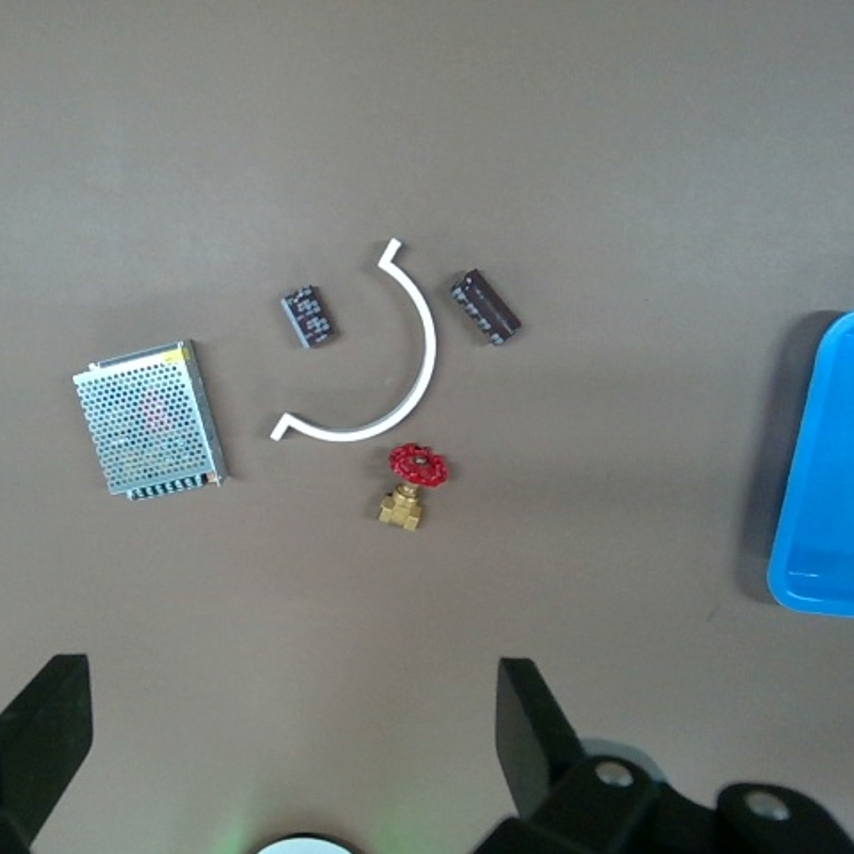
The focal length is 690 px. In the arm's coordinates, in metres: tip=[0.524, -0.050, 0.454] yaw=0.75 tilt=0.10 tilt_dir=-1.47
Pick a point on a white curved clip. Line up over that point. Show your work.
White curved clip: pixel (369, 431)
Going straight down, the gripper lands at: (355, 418)
Error right in the picture ≈ 0.012 m
Error up in the picture ≈ -0.009 m
Picture right, in the arm's axes = (cos(yaw), sin(yaw)) = (cos(0.75), sin(0.75)) = (0.732, 0.682)
Picture up, in the arm's axes = (-sin(yaw), cos(yaw)) = (-0.682, 0.732)
Move = error right * picture right + error up * picture up = 0.012 * (0.732, 0.682) + (-0.009) * (-0.682, 0.732) = (0.015, 0.002) m
Target = tip + move = (0.524, -0.050) + (0.015, 0.002) = (0.539, -0.048) m
Length of the move = sqrt(0.015^2 + 0.002^2) = 0.015 m
Lined up already (within 0.02 m)? 0.015 < 0.02, so yes
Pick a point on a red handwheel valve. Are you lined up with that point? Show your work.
Red handwheel valve: pixel (415, 463)
Going straight down, the gripper lands at: (355, 418)
Error right in the picture ≈ 0.051 m
Error up in the picture ≈ -0.035 m
Picture right, in the arm's axes = (cos(yaw), sin(yaw)) = (cos(0.75), sin(0.75)) = (0.732, 0.682)
Picture up, in the arm's axes = (-sin(yaw), cos(yaw)) = (-0.682, 0.732)
Move = error right * picture right + error up * picture up = 0.051 * (0.732, 0.682) + (-0.035) * (-0.682, 0.732) = (0.061, 0.009) m
Target = tip + move = (0.524, -0.050) + (0.061, 0.009) = (0.585, -0.041) m
Length of the move = sqrt(0.061^2 + 0.009^2) = 0.062 m
Lined up (within 0.02 m)? 0.062 >= 0.02, so no
